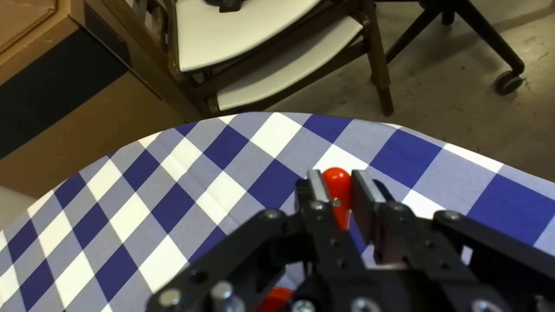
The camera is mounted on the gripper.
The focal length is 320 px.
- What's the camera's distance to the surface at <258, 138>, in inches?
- 13.4 in
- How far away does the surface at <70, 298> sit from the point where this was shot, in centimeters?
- 33.9 cm
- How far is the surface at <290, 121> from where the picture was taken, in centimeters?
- 33.5 cm
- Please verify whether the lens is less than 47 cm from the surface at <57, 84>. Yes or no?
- No
